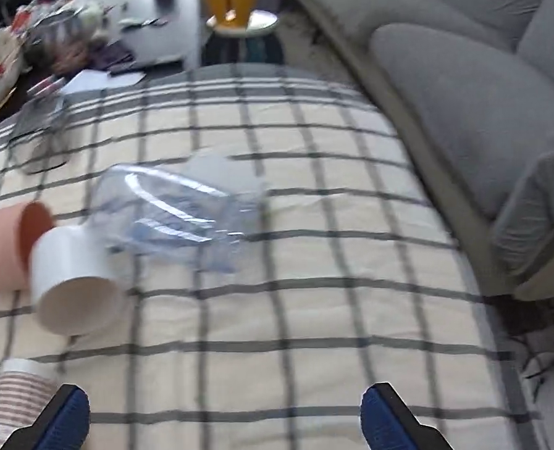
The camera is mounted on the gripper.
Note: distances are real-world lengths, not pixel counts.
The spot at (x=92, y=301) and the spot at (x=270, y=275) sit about 138 mm from each other.
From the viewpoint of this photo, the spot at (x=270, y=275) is 300 mm away.
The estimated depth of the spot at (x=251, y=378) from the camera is 245 mm.
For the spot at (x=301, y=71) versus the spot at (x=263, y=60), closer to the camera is the spot at (x=301, y=71).
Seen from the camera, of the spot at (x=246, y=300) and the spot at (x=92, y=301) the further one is the spot at (x=246, y=300).
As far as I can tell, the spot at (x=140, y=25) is 903 mm from the camera.
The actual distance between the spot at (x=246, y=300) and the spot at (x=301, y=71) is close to 367 mm.
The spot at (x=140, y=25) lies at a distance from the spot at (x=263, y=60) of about 560 mm.
